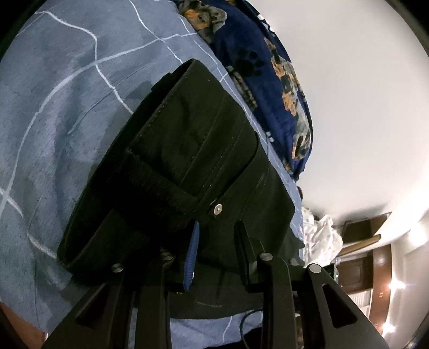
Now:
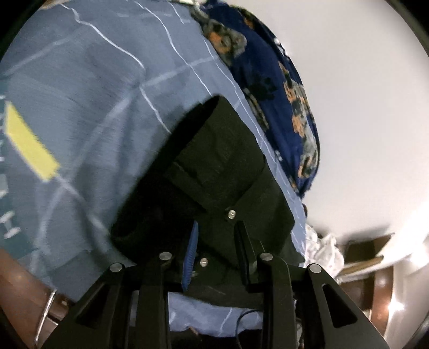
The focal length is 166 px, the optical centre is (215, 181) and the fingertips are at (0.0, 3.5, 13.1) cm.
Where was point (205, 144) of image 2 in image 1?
[174, 120]
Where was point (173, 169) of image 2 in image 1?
[130, 159]
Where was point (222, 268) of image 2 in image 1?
[216, 272]
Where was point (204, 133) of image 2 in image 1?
[170, 103]
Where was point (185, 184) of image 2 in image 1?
[150, 177]
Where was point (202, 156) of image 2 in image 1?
[172, 138]
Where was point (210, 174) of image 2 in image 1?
[183, 161]
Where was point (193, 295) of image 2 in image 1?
[183, 315]
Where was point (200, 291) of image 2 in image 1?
[192, 308]
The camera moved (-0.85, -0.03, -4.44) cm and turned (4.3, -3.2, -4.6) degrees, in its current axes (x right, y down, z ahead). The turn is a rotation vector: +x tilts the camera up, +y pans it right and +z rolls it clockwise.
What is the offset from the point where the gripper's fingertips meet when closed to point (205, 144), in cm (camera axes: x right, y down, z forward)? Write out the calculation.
In image 1: (174, 120)
Lens distortion: too large to triangulate
Depth ≈ 14.1 cm
Right of the camera = (x − centre x) × depth ÷ focal length = (205 − 215) × 14.1 ÷ 166 = -0.8 cm
Down from the camera = (y − centre y) × depth ÷ focal length = (144 − 181) × 14.1 ÷ 166 = -3.1 cm
Offset = (right, down, depth) − fingertips = (-0.8, -3.1, 14.1) − (0.0, 3.5, 13.1) = (-0.8, -6.6, 1.0) cm
If I closed now, would that point be between the fingertips? no
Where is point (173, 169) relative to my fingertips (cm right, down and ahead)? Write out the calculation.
In image 1: (130, 159)
Lens distortion: too large to triangulate
Depth ≈ 12.4 cm
Right of the camera = (x − centre x) × depth ÷ focal length = (173 − 215) × 12.4 ÷ 166 = -3.1 cm
Down from the camera = (y − centre y) × depth ÷ focal length = (169 − 181) × 12.4 ÷ 166 = -0.9 cm
Offset = (right, down, depth) − fingertips = (-3.1, -0.9, 12.4) − (0.0, 3.5, 13.1) = (-3.1, -4.4, -0.7) cm
If I closed now, would that point be between the fingertips? no
